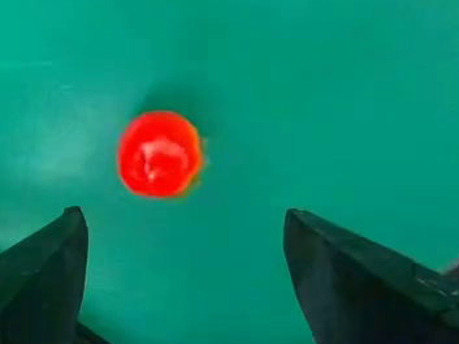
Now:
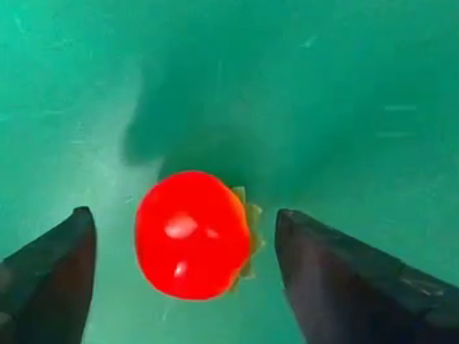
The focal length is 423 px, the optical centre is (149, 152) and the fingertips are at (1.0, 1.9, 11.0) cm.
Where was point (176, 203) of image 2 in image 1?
[149, 135]
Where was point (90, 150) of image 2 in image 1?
[77, 94]
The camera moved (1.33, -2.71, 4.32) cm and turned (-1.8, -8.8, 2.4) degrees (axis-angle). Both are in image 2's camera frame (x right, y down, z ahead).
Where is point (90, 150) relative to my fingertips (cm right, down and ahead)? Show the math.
In image 1: (77, 94)
Lens distortion: small
Without the rotation = (77, 94) rotated by (1.8, 8.8, -2.4) degrees = (140, 83)
Parallax in y = 83 - 150 = -67 px
Pixels from centre = 83 - 152 = -69 px
Depth = (focal length · move down - pixels from centre · move ahead) / parallax = (423 · (-2.71) - (-69) · 4.32) / (-67) = (-1146.33 - (-298.08)) / (-67) = -848.25 / (-67) = 12.7 cm
Right of the camera = (x - centre x) · depth / focal length = (90 - 149) · 12.7 / 423 = -1.8 cm
Down from the camera = (y - centre y) · depth / focal length = (150 - 152) · 12.7 / 423 = -0.1 cm
From the fingertips = (right, down, depth) - fingertips = (-1.8, -0.1, 12.7) - (1.0, 1.9, 11.0) = (-2.8, -2.0, 1.7) cm
If I closed now, would that point be between the fingertips? no
